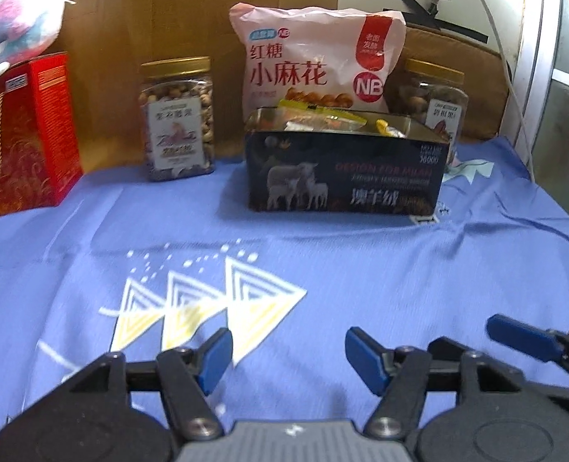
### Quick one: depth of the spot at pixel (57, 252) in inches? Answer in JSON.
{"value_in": 9}

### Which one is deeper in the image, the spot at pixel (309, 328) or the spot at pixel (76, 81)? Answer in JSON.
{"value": "spot at pixel (76, 81)"}

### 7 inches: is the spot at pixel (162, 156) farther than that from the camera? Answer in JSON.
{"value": true}

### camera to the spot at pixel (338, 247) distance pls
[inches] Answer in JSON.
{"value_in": 10}

